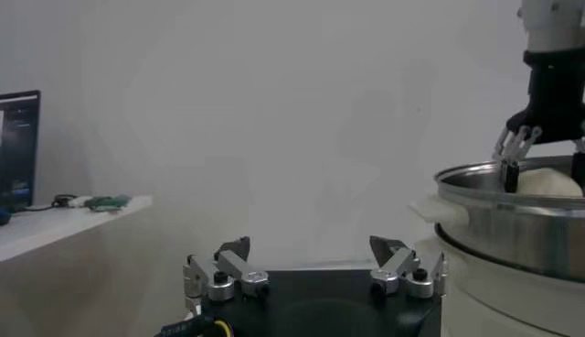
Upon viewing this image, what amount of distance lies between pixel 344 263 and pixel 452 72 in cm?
46.9

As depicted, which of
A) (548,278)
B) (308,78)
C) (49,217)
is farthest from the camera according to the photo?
(308,78)

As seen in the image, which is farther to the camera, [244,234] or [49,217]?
[244,234]

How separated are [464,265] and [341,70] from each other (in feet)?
1.497

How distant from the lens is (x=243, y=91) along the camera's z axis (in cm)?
68.0

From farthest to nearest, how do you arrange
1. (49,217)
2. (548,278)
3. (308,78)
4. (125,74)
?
(125,74) → (308,78) → (49,217) → (548,278)

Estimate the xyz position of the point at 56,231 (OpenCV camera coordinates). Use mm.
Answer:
(-332, 83, 412)

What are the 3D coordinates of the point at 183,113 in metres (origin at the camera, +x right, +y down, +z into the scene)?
(-0.264, -0.137, 0.705)

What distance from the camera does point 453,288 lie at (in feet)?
1.218

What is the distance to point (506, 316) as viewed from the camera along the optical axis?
0.306m

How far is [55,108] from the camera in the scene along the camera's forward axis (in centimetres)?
74.6

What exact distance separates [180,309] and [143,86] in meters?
0.565

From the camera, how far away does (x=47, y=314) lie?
0.813 metres

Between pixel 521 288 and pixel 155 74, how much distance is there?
2.514ft

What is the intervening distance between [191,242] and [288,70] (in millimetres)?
472

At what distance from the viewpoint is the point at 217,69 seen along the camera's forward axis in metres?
0.682

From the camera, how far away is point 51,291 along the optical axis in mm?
805

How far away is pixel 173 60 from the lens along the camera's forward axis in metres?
0.694

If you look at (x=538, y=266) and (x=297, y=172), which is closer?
(x=538, y=266)

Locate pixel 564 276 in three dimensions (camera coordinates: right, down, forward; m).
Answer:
(0.231, 0.090, 0.256)

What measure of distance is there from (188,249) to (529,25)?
0.758 metres

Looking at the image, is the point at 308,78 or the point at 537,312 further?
the point at 308,78

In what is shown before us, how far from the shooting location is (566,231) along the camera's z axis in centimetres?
25.0
